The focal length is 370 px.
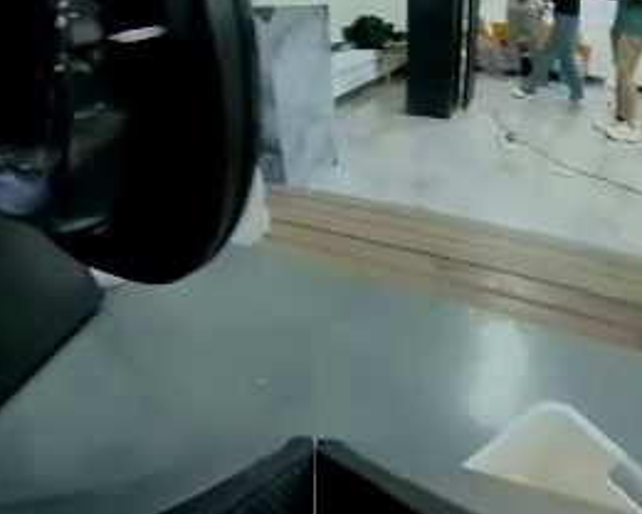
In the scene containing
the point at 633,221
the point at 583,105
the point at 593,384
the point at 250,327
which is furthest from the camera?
the point at 583,105

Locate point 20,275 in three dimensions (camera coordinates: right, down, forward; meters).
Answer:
(-0.512, 0.031, 0.534)

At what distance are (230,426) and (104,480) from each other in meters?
0.189

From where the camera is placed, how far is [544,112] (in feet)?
9.291

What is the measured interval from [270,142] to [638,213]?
67.78 inches

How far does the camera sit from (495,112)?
2.793 m

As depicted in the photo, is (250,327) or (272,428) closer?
(272,428)

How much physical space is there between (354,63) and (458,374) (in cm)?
332.0

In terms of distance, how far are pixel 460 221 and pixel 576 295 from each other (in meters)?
0.533

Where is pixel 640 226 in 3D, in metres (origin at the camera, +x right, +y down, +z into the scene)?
(1.408, -0.138, 1.347)

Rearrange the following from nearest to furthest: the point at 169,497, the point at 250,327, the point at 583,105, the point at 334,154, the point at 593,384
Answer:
the point at 169,497 < the point at 593,384 < the point at 250,327 < the point at 334,154 < the point at 583,105

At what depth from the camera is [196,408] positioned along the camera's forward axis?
0.499 m

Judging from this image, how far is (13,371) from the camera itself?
1.731 feet

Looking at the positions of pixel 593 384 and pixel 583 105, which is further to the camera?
pixel 583 105

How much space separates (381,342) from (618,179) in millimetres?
2026

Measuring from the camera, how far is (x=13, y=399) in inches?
20.25

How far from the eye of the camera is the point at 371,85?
12.260ft

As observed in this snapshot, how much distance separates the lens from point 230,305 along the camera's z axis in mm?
672

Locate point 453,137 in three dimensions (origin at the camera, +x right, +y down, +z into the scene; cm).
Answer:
(86.2, -78.3, 230.0)

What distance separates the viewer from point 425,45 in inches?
95.06

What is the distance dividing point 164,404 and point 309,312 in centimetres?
28.0

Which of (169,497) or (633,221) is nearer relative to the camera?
(169,497)

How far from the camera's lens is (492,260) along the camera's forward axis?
35.97 inches
